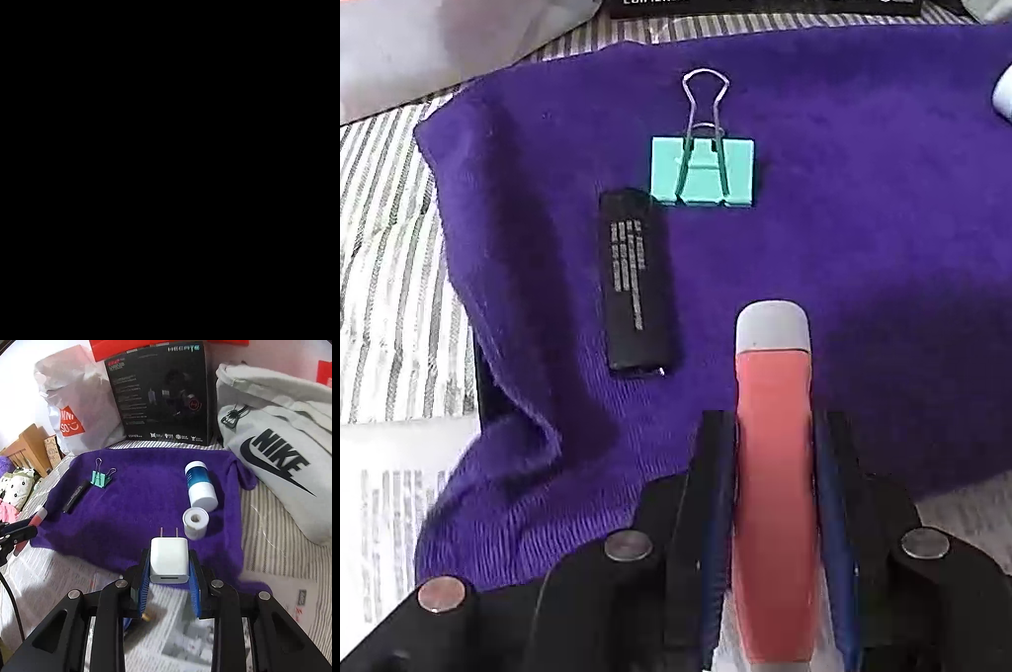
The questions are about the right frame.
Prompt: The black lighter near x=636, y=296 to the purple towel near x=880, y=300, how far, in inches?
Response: 3.5

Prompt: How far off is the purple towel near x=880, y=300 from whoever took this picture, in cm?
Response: 21.3

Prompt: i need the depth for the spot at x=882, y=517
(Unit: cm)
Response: 8.5

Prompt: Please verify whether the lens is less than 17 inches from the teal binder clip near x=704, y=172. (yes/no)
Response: Yes.

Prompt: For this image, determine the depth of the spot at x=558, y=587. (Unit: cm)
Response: 7.5

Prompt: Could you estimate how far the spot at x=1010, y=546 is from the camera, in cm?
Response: 16.6

